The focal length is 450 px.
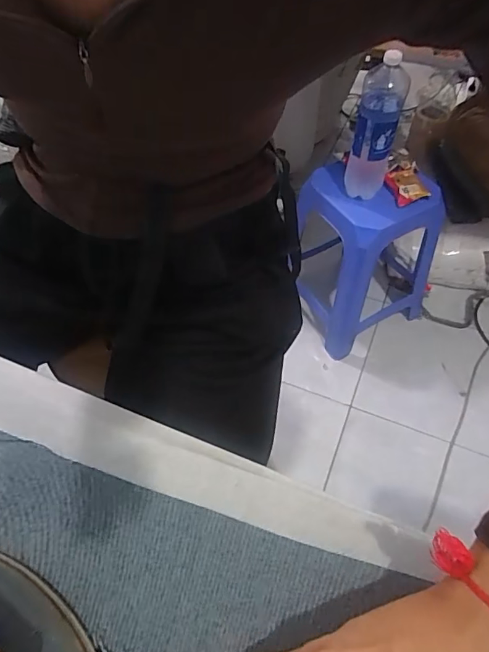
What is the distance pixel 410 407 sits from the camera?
1.301 metres

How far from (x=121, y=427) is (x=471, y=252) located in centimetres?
141.4

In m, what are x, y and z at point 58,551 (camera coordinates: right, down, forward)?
(-0.144, 0.175, 0.350)

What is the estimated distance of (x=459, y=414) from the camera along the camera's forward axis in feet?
4.247

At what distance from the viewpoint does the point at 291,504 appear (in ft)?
1.182

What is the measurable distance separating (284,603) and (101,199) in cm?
38.5

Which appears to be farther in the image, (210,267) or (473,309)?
(473,309)

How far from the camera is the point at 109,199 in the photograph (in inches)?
17.48

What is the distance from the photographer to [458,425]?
127.1cm

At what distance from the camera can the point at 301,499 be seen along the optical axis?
36.1 centimetres

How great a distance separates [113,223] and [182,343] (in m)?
0.146

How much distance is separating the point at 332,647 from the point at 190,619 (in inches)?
4.33

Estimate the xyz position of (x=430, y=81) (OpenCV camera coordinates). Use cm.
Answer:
(73.3, -96.4, 177.5)

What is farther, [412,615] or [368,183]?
[368,183]

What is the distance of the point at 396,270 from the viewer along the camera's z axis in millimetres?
1574

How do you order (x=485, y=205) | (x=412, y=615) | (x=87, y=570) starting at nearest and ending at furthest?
(x=412, y=615) < (x=87, y=570) < (x=485, y=205)

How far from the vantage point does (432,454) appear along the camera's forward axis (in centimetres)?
121.4

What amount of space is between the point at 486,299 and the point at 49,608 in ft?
5.288

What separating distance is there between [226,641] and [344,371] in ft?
3.680

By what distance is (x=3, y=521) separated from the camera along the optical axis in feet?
1.186

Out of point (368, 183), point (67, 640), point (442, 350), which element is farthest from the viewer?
point (442, 350)

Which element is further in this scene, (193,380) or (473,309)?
(473,309)

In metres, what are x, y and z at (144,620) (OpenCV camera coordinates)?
(-0.071, 0.210, 0.320)
